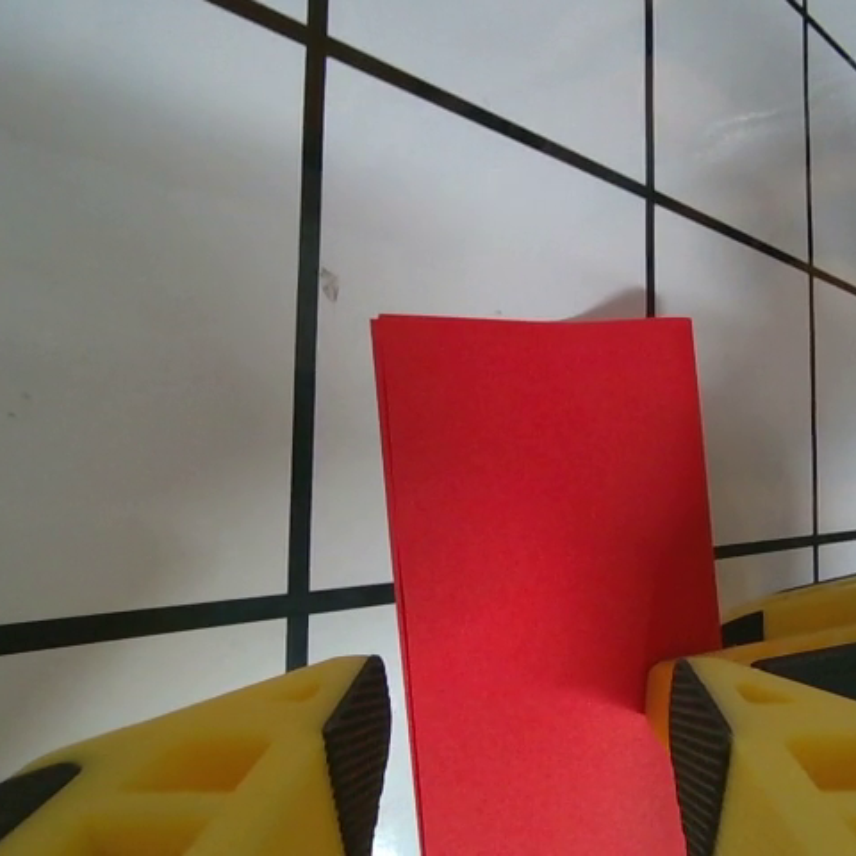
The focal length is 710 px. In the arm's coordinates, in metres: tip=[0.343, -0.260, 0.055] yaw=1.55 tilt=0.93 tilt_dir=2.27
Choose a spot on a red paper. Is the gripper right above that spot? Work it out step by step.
Red paper: at (544, 455)
Spot straight below the gripper: (348, 640)
Offset right in the picture ≈ 0.046 m
Offset up in the picture ≈ 0.035 m
Picture right, in the arm's axes = (cos(yaw), sin(yaw)) = (cos(1.55), sin(1.55)) = (0.021, 1.000)
Picture up, in the arm's axes = (-sin(yaw), cos(yaw)) = (-1.000, 0.021)
Move = offset right · picture right + offset up · picture up = 0.046 · (0.021, 1.000) + 0.035 · (-1.000, 0.021) = (-0.034, 0.047) m
New position = tip + move = (0.343, -0.260) + (-0.034, 0.047) = (0.309, -0.213) m
Length of the move = √((-0.034)² + 0.047²) = 0.058 m
Lined up (within 0.02 m)? 0.058 ≥ 0.02, so no
